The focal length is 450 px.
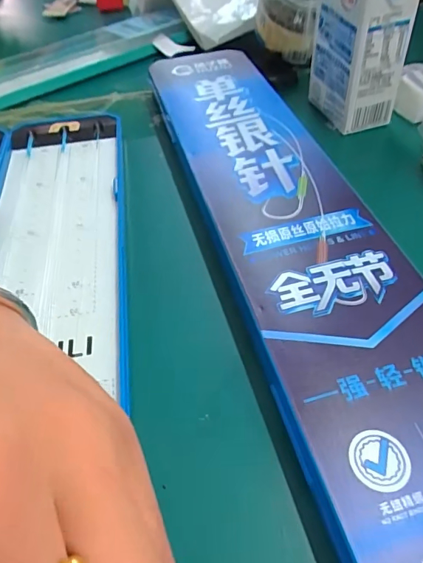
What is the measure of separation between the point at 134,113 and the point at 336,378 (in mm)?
310

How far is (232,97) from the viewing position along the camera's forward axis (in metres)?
0.350

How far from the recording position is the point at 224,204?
0.263 meters

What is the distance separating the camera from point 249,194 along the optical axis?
0.266 metres

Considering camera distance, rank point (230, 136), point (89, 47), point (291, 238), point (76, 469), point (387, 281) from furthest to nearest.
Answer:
1. point (89, 47)
2. point (230, 136)
3. point (291, 238)
4. point (387, 281)
5. point (76, 469)

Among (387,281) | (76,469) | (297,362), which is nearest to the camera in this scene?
(76,469)

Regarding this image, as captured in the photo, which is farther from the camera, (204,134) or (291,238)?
(204,134)

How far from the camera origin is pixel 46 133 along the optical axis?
36.1 centimetres

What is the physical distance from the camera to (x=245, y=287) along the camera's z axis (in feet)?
0.712

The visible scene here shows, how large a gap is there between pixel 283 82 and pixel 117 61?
0.172m

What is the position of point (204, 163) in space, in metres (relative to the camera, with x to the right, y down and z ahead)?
(-0.005, -0.078, 0.296)

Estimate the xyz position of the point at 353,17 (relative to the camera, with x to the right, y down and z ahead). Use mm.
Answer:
(97, -180, 304)

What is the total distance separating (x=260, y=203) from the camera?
0.260 metres

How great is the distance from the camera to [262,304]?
0.690 ft

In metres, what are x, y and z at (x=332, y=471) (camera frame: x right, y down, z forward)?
(0.043, 0.068, 0.158)

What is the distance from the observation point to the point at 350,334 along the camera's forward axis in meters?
0.196

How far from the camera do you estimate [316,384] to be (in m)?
0.182

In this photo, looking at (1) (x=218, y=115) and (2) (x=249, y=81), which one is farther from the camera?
(2) (x=249, y=81)

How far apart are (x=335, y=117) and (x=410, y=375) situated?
255 millimetres

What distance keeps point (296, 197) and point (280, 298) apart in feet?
0.256

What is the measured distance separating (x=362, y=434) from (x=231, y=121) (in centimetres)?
24.2

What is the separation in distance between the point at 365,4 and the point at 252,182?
0.142 metres
